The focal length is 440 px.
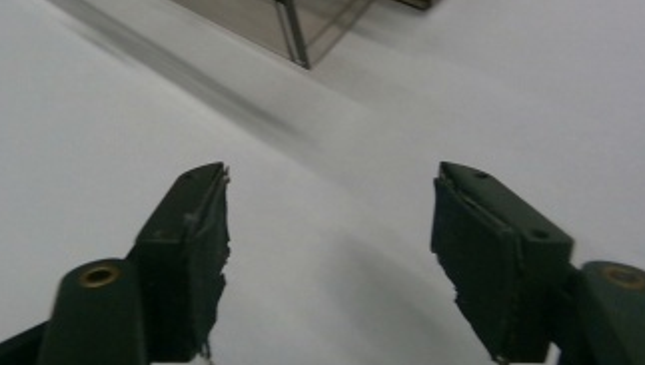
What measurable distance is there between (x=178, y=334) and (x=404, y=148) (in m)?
0.111

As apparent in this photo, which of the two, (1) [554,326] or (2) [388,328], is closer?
(1) [554,326]

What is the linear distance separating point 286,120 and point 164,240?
111 mm

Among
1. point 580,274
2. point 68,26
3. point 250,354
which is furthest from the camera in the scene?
point 68,26

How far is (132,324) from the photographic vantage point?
5.6 cm

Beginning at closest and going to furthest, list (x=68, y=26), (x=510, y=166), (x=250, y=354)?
(x=250, y=354)
(x=510, y=166)
(x=68, y=26)

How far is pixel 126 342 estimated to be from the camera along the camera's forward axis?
5.3 cm

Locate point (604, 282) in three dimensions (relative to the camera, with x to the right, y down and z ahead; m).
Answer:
(0.041, 0.015, 0.067)

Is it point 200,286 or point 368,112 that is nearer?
point 200,286

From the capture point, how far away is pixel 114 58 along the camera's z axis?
20.1 cm

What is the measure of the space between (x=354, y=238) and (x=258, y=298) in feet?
0.119

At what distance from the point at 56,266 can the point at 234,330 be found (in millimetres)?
70

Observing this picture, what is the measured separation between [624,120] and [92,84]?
0.217m

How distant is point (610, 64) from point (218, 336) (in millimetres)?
175

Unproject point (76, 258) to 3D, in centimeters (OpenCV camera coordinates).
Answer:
(-8.7, 2.7, 14.9)

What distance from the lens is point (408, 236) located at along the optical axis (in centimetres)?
14.4

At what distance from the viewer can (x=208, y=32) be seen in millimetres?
204

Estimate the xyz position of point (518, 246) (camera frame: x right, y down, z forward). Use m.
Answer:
(0.031, 0.010, 0.071)

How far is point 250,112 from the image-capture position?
0.176 metres

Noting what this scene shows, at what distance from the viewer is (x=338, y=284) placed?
13.8 centimetres

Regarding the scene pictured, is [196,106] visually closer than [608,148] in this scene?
No

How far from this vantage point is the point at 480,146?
0.521 ft

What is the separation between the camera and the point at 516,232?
0.239 ft
